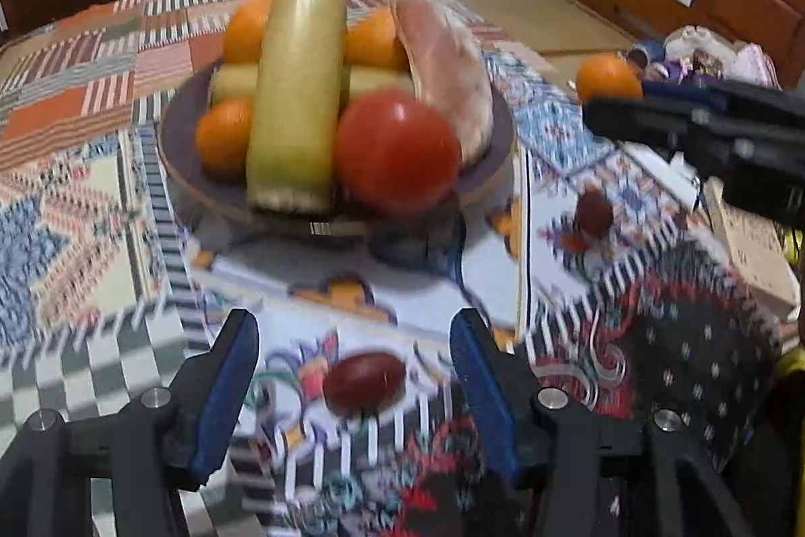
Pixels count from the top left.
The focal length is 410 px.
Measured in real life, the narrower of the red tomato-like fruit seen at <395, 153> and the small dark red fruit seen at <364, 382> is the small dark red fruit.
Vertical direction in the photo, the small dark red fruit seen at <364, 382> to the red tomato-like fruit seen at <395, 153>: up.
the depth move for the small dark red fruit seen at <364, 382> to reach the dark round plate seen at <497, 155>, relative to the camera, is farther
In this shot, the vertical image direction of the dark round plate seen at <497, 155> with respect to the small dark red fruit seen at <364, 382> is up.
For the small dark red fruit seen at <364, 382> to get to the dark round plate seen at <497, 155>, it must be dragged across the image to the right.
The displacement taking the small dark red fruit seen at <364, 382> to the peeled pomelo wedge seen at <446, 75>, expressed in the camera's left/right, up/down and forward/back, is 1.6 in to the right, 4.8 in up and 2.7 in forward.
